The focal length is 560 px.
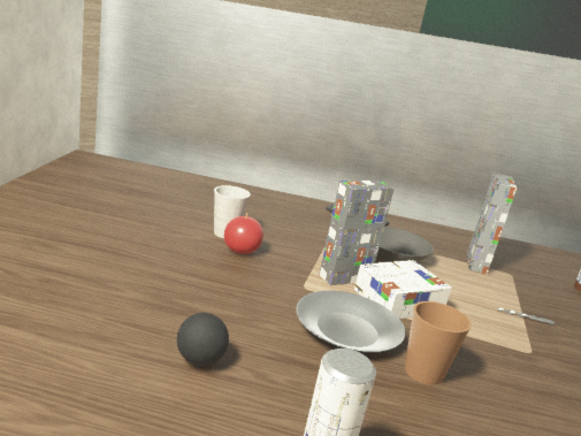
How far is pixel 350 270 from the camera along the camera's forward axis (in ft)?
3.247

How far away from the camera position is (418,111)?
145.3cm

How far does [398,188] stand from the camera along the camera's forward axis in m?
1.527

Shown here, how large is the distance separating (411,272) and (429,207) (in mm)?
598

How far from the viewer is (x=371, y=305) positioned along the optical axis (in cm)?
90.6

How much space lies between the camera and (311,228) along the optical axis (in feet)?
3.989

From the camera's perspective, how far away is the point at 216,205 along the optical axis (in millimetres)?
1067

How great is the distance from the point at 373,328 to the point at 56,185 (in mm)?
745

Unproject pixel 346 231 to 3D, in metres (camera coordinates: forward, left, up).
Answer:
(0.949, -0.094, -0.023)

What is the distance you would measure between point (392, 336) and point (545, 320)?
1.071 ft

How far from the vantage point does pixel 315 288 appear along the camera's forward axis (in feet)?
3.162

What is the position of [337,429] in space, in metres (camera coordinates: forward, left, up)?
(0.544, -0.045, -0.204)

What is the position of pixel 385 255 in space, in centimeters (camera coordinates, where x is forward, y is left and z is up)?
(109.2, -18.3, -7.3)

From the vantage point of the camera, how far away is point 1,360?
64.8cm

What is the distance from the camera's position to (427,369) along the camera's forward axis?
757mm
